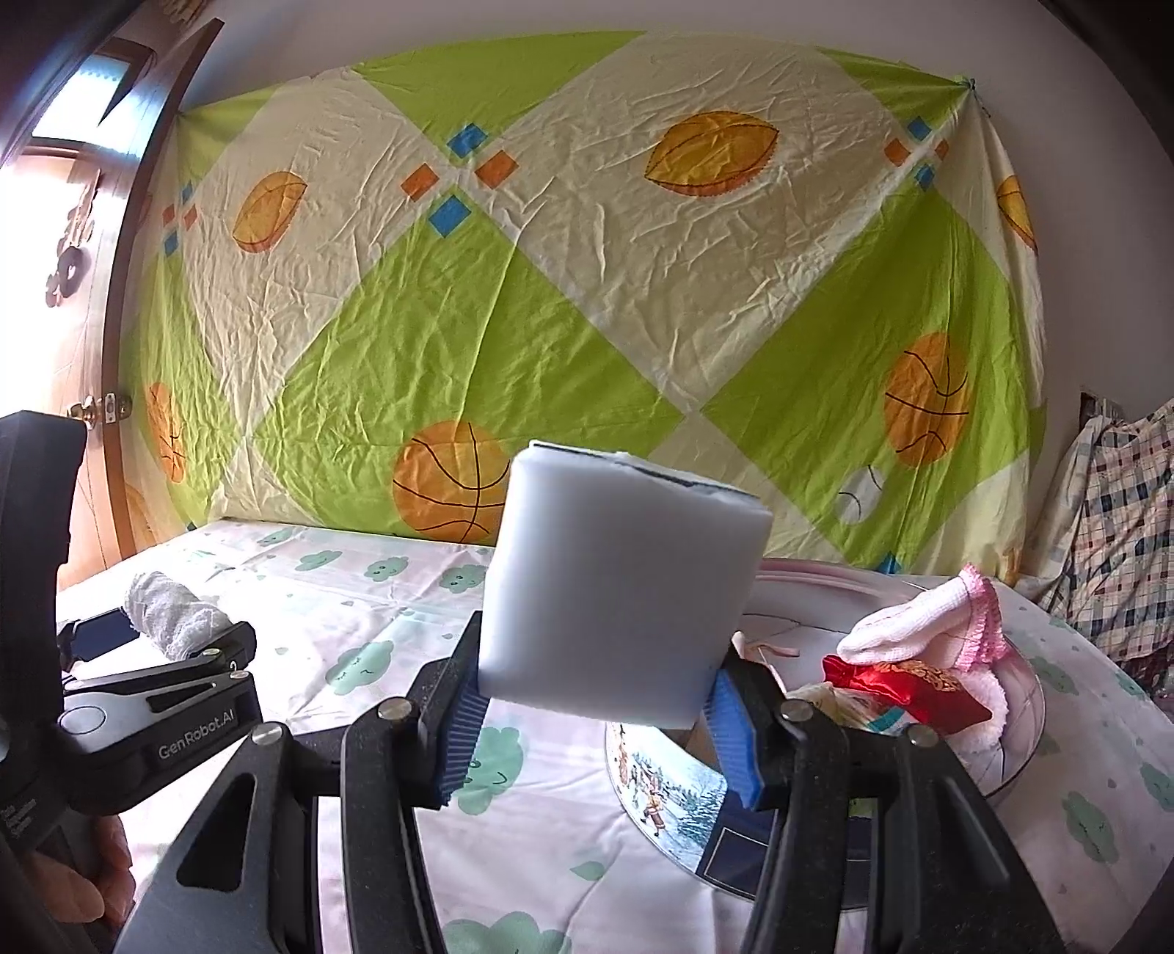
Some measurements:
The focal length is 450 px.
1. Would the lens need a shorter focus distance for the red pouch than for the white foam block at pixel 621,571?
no
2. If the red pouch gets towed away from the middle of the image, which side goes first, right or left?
right
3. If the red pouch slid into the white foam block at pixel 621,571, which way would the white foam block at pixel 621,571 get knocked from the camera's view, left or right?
left
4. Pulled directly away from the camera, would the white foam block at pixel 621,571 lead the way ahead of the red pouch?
no
